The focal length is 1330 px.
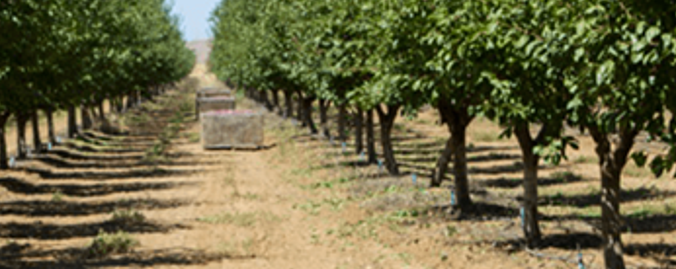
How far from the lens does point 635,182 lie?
3679 cm

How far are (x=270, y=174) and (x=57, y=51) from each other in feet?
45.3

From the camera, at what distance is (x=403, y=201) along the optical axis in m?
30.3

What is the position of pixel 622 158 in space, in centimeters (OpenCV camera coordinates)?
(361, 32, 1728)

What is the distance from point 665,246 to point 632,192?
9.65m

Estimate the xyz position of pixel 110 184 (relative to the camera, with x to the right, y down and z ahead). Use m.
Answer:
(-7.00, 1.53, 40.60)

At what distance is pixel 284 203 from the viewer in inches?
1308

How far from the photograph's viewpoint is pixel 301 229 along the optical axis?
1096 inches

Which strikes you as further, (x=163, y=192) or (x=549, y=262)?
(x=163, y=192)

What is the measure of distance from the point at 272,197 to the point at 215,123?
72.6 ft

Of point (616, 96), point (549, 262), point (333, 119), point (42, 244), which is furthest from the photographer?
point (333, 119)

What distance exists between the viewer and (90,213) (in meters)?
32.1

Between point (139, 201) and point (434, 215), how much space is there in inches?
404

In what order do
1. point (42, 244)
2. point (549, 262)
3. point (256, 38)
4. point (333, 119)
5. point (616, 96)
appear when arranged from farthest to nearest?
point (333, 119) → point (256, 38) → point (42, 244) → point (549, 262) → point (616, 96)

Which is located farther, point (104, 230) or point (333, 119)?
point (333, 119)

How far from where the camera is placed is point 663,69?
1157 cm

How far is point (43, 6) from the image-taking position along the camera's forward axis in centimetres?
2014

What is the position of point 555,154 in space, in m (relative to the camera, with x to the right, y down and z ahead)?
(2.41, 0.23, 15.02)

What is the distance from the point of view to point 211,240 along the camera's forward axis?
26.5 meters

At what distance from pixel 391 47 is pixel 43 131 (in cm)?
5991

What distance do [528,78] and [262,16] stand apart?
3571cm

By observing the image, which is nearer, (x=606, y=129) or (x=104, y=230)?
(x=606, y=129)

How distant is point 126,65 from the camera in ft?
186
